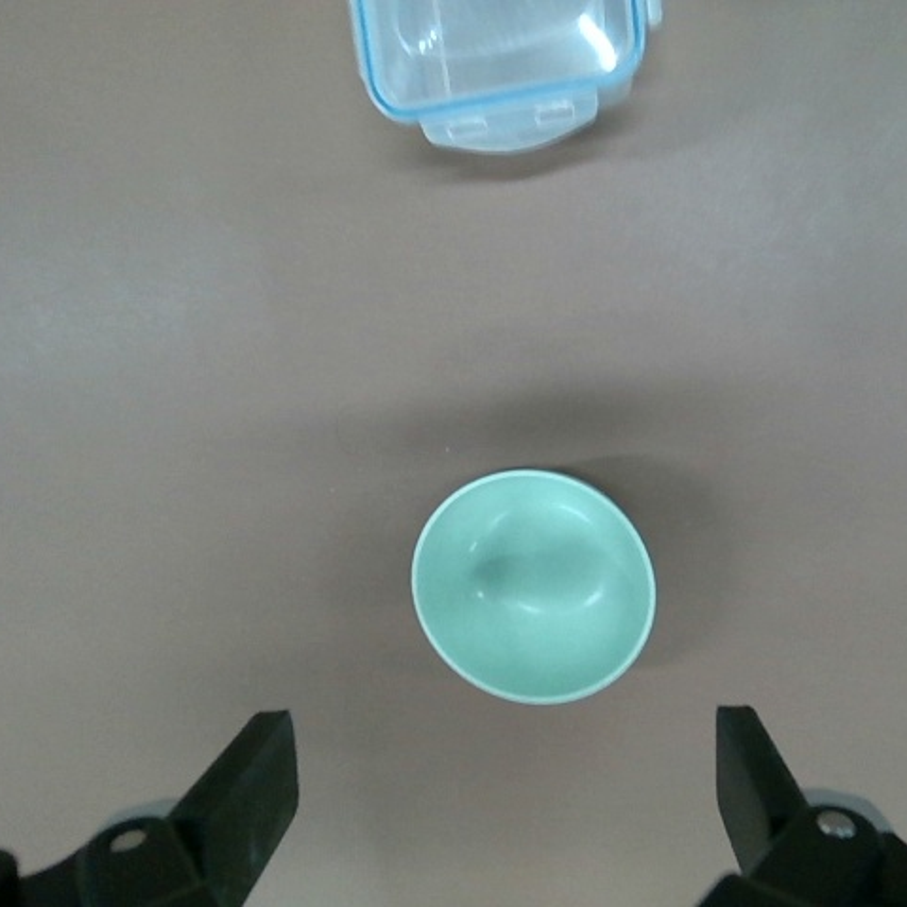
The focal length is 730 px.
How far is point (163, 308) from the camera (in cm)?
44.8
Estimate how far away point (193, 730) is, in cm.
51.4
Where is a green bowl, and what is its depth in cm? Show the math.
Position in the image: (531, 567)
Edges: (412, 587), (654, 587)
Size in the image = 654 - 412 = 242 px
Real size ~ 13.3 cm
Distance = focal length * real size / size in the image = 730 * 13.3 / 242 = 40.1 cm
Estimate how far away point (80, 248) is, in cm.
44.8
